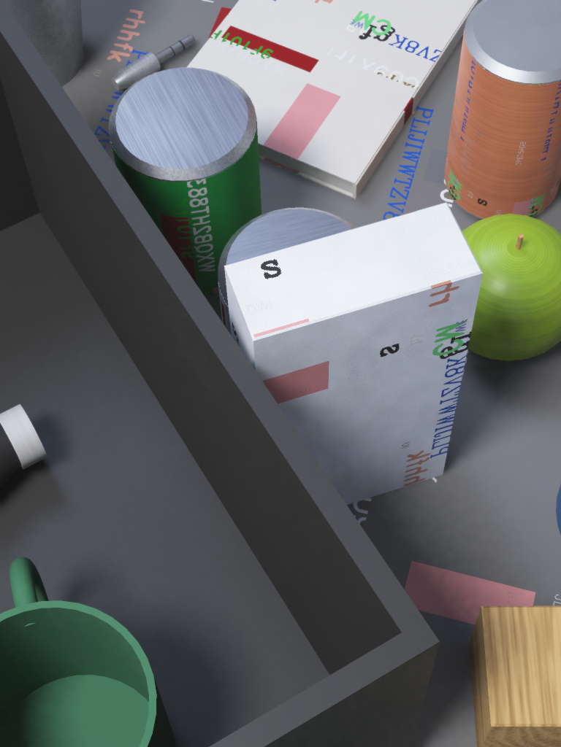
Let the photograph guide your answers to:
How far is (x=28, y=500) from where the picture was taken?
660 mm

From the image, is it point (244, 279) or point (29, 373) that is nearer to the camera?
point (244, 279)

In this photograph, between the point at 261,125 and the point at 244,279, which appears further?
the point at 261,125

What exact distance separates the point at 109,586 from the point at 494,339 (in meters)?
0.23

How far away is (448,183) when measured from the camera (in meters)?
0.75

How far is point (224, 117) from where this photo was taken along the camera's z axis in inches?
25.42

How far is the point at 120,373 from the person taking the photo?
2.287ft

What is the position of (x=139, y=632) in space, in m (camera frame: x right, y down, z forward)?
(-0.067, 0.124, 0.624)

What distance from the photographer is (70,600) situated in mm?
633

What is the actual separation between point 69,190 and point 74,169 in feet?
0.13

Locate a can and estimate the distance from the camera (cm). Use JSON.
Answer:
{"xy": [190, 161], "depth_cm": 63.2}

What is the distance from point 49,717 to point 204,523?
0.12m

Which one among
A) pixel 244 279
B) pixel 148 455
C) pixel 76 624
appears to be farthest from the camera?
pixel 148 455

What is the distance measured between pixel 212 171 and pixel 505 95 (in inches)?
6.04

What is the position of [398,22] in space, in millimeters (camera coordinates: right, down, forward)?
(73, -218, 807)

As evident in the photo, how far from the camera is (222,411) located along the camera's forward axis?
54.7 centimetres

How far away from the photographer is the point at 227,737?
431mm

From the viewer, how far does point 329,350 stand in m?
0.52
